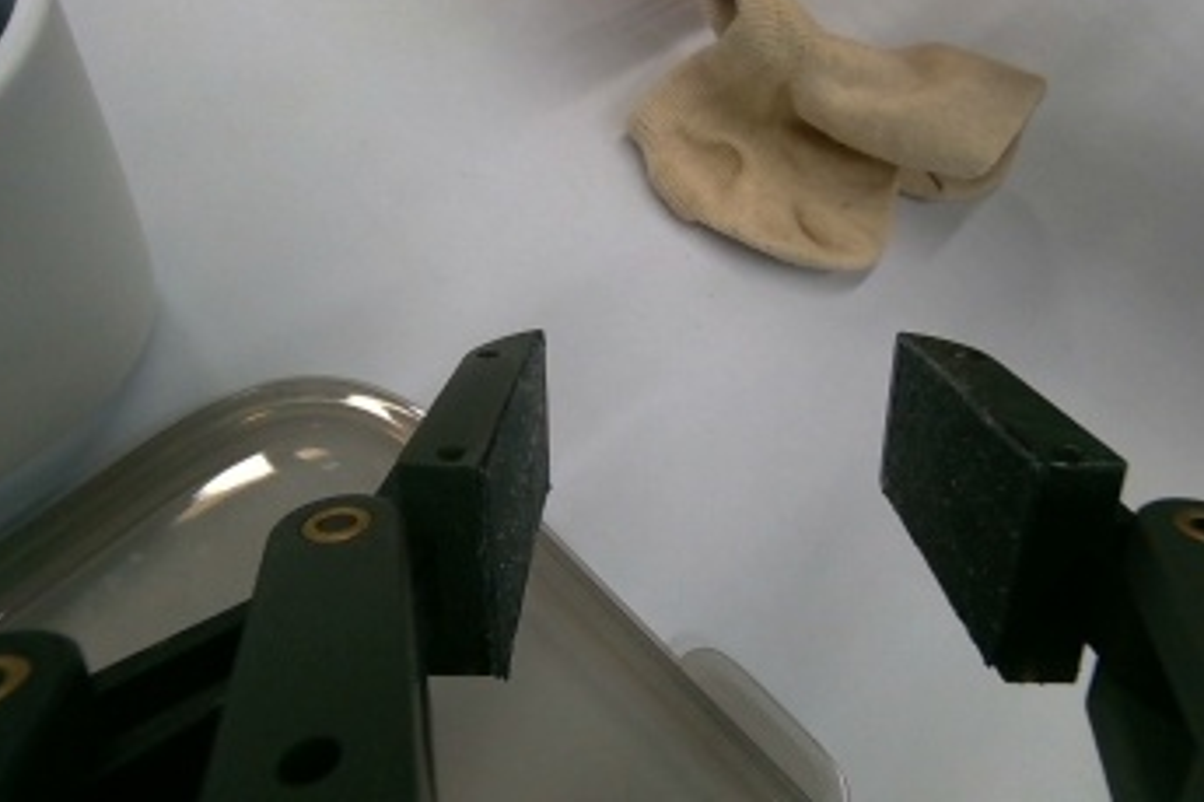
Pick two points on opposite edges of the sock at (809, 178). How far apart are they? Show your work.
True size ≈ 5.7 cm
Opposite edges: (779, 257), (861, 44)
Size in the image = sqrt((861 - 779)^2 + (257 - 44)^2) = 228 px
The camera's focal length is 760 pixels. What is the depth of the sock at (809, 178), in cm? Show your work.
Distance = focal length * true size / size in the image = 760 * 5.7 / 228 = 19.0 cm
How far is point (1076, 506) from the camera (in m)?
0.069
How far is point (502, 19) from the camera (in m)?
0.200
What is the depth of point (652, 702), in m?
0.145
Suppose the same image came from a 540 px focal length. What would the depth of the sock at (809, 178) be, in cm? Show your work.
Distance = focal length * true size / size in the image = 540 * 5.7 / 228 = 13.5 cm
